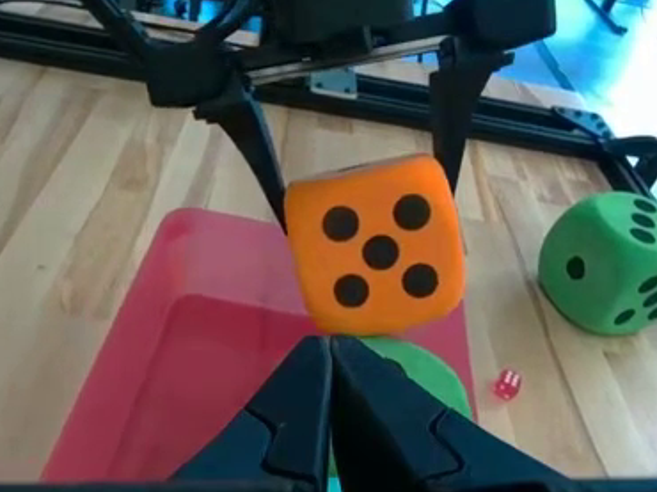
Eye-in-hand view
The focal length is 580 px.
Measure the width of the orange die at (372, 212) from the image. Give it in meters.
0.077 m
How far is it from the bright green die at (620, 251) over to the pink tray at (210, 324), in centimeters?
28.3 cm
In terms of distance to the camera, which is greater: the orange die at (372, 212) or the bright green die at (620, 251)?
The bright green die
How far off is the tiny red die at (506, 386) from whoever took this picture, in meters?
0.372 m
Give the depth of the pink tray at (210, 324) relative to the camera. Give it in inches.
15.0 in
